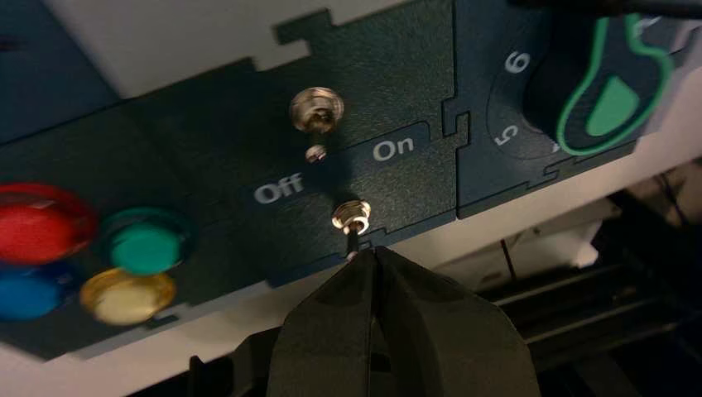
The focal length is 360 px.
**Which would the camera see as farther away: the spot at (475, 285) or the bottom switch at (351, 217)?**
the spot at (475, 285)

